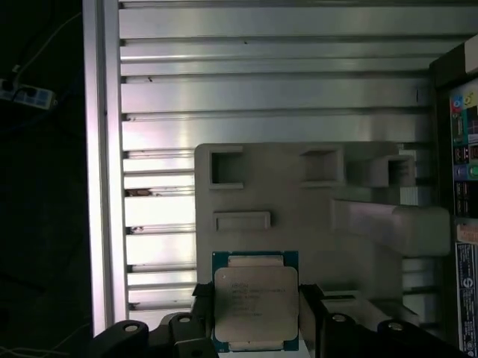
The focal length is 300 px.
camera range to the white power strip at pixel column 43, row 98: 108.5 cm
